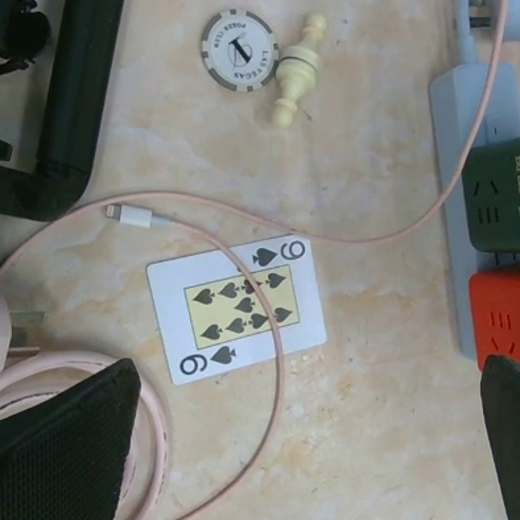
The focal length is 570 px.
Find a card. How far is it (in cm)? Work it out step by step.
Position in the image: (211, 316)
Endpoints: (160, 325), (318, 289)
Span in the image = sqrt((318 - 160)^2 + (325 - 289)^2) = 162 px
Physical span ≈ 8.7 cm
Distance from the camera = focal length * physical span / span in the image = 570 * 8.7 / 162 = 30.6 cm
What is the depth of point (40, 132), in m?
0.239
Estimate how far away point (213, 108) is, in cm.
28.6
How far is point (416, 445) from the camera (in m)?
0.353
